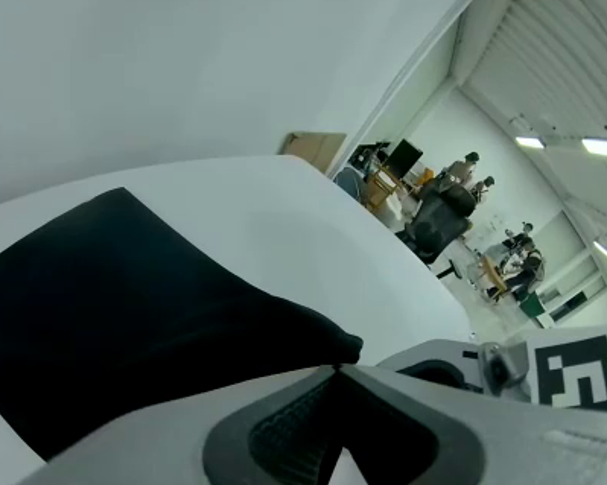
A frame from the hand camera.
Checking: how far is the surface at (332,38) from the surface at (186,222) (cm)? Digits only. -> 67.6
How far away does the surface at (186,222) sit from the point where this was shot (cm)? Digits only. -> 28.3
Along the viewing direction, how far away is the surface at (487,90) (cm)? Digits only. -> 275.1
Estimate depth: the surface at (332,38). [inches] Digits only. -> 21.9
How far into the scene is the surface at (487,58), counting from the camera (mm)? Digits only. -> 2081
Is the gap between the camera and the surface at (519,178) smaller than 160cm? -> no
